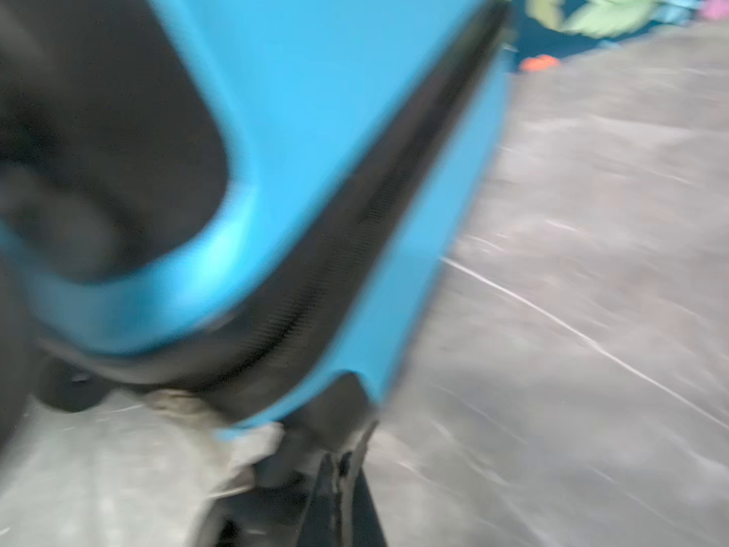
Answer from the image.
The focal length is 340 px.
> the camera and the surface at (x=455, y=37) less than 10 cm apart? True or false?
False
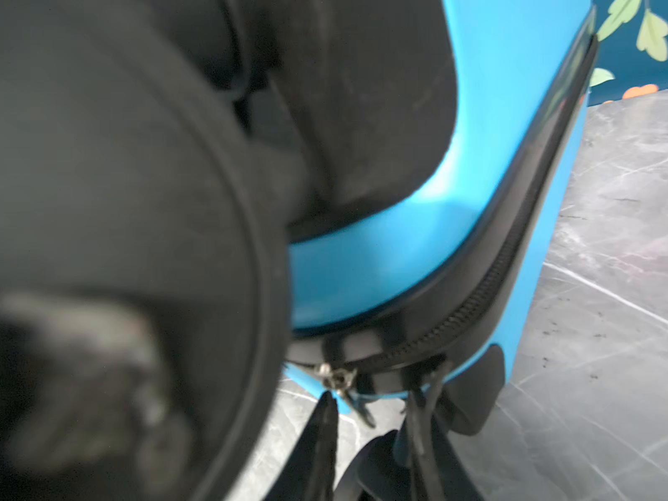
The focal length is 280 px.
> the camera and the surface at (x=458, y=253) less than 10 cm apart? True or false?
True
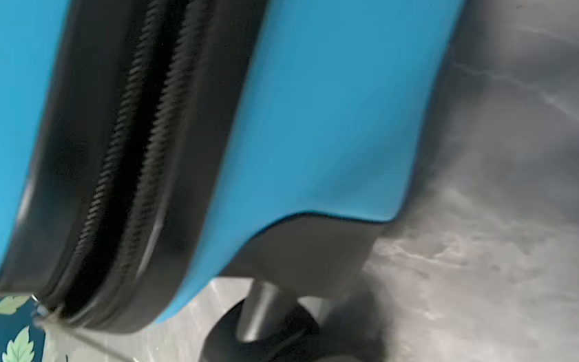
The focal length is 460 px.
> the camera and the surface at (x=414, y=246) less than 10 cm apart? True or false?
False
